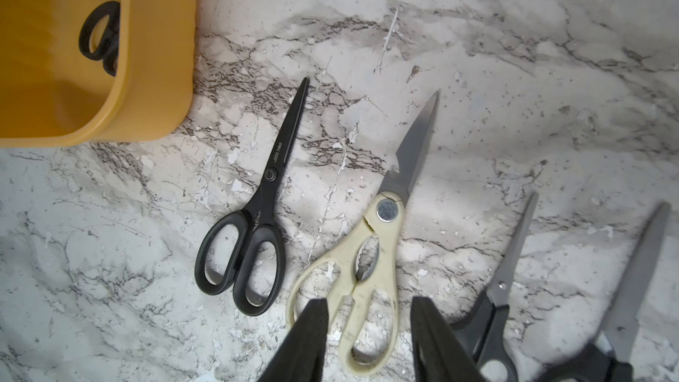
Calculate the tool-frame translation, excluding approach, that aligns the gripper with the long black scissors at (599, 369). 14.9 centimetres right, 8.7 centimetres down.
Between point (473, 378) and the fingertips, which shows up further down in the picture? Point (473, 378).
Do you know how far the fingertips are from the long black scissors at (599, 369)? 17.5 centimetres.
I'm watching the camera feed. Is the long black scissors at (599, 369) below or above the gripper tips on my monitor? Below.
